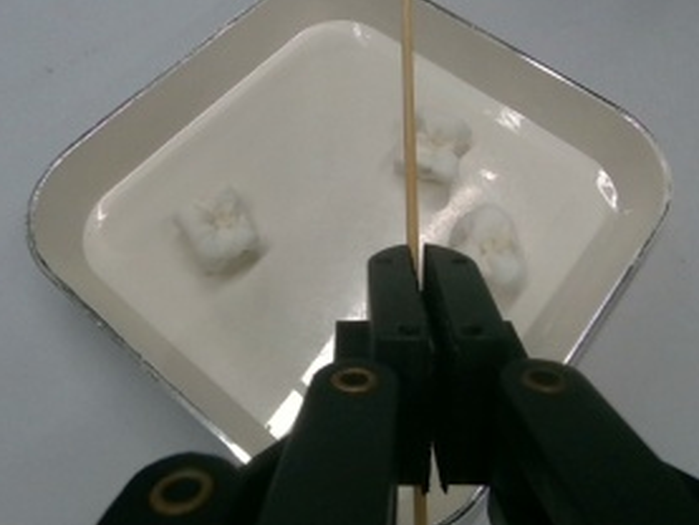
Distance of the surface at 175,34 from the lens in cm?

21.1 cm

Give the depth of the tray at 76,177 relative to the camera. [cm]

16.7 cm

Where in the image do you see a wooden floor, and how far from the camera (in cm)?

no wooden floor in view

